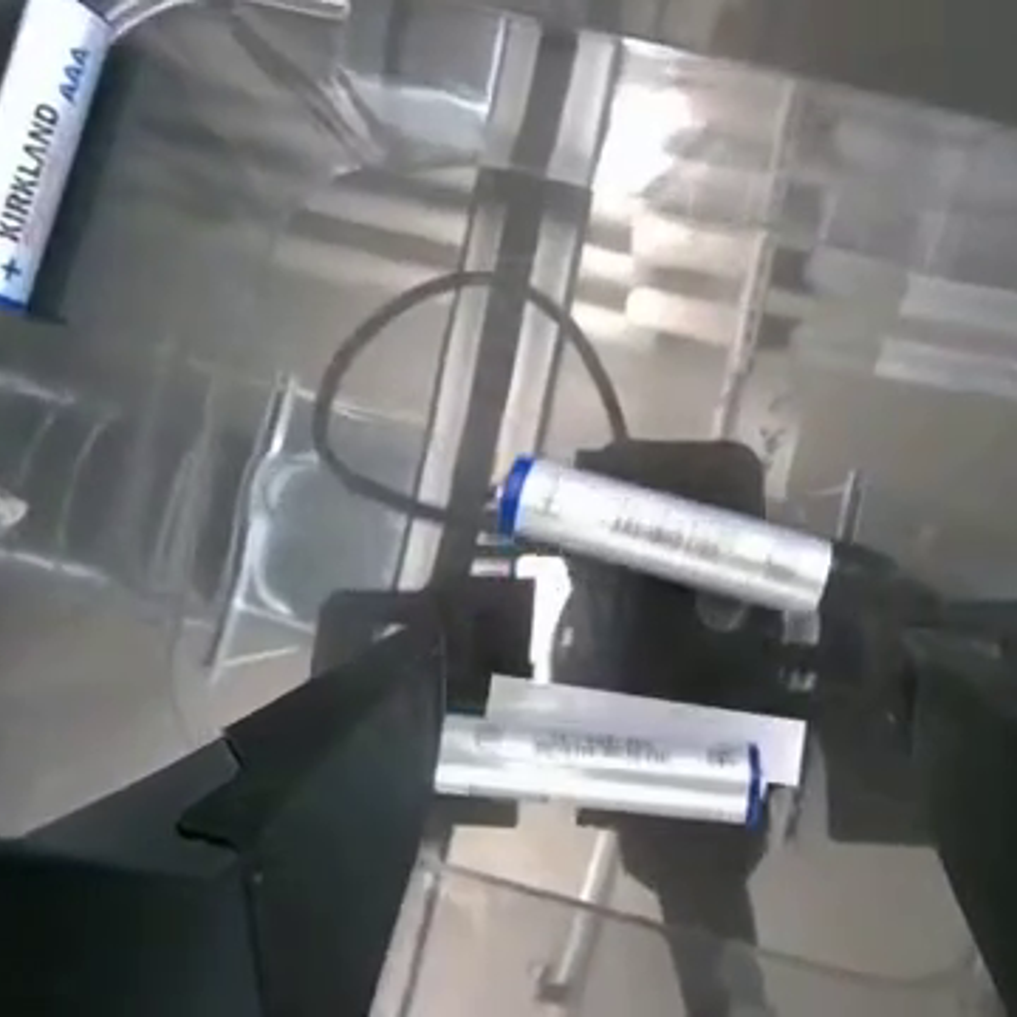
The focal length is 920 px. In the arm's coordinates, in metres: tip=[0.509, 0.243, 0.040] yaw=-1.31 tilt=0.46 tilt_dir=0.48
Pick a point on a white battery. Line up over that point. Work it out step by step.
White battery: pixel (685, 540)
Where the gripper would land: (678, 668)
Offset right in the picture: about 0.001 m
Offset up in the picture: about 0.017 m
Picture right, in the arm's axes = (cos(yaw), sin(yaw)) = (cos(-1.31), sin(-1.31)) = (0.258, -0.966)
Picture up, in the arm's axes = (-sin(yaw), cos(yaw)) = (0.966, 0.258)
Move = offset right * picture right + offset up * picture up = 0.001 * (0.258, -0.966) + 0.017 * (0.966, 0.258) = (0.017, 0.003) m
New position = tip + move = (0.509, 0.243) + (0.017, 0.003) = (0.526, 0.246) m
Distance to move = sqrt(0.017^2 + 0.003^2) = 0.017 m
Already lined up (within 0.02 m)? 0.017 < 0.02, so yes
